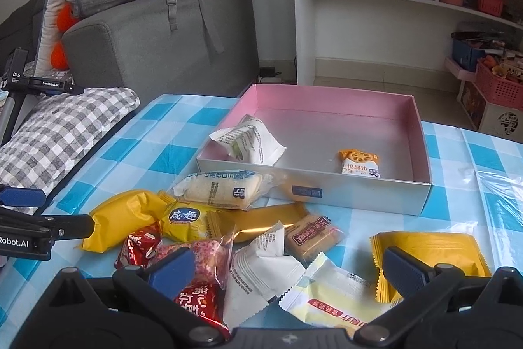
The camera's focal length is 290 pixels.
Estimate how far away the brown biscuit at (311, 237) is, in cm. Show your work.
Actual size: about 3.5 cm
Edges: (299, 220), (321, 251)
Size in pixels = sqrt((321 - 299)^2 + (251 - 220)^2) = 38 px
Depth = focal length * actual size / size in pixels = 290 * 3.5 / 38 = 26.7 cm
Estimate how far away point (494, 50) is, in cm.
79.8
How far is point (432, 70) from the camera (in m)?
1.15
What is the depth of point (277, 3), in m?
1.06
